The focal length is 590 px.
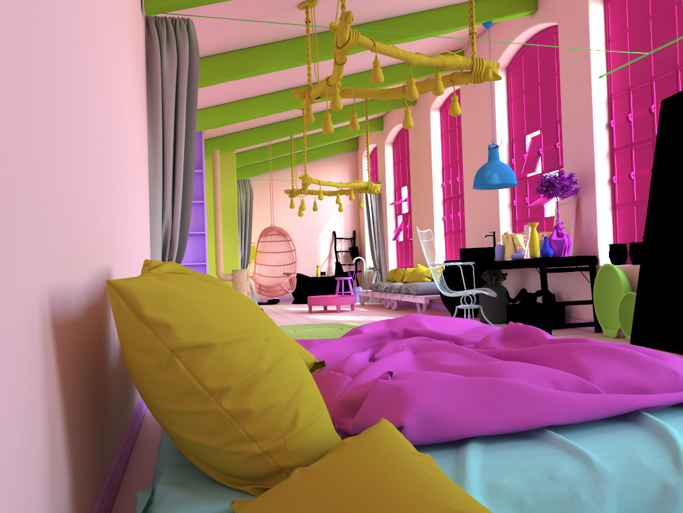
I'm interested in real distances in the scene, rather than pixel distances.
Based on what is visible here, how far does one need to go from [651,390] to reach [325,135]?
11303 millimetres

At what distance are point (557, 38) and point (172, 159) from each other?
5.18 meters

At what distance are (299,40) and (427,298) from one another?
4.25 metres

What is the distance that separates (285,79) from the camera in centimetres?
799

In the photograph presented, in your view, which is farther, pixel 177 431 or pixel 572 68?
pixel 572 68

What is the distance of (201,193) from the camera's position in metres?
9.21

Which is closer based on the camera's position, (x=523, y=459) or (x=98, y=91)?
(x=523, y=459)

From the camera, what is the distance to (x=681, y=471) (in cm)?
160

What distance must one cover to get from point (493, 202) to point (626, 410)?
22.3ft

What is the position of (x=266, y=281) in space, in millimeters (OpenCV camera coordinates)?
(-1857, 450, 14642)

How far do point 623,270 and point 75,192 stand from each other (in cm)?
562

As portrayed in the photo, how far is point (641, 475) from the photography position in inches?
62.4

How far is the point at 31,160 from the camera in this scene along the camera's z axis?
3.79ft

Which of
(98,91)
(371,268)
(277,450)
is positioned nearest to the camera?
(277,450)

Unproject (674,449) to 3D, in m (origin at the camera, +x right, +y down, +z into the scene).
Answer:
(0.94, 0.53, 1.68)

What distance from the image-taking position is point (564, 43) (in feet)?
22.1

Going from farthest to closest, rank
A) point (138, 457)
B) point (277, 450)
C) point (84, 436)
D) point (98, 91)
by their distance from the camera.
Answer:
1. point (138, 457)
2. point (98, 91)
3. point (84, 436)
4. point (277, 450)

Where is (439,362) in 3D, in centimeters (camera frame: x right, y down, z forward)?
(38, 38, 230)

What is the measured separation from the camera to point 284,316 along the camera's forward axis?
397 inches

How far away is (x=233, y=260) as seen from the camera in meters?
11.2

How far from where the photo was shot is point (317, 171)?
15003mm

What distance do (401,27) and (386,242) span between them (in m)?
6.75

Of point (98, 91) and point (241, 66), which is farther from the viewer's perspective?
point (241, 66)
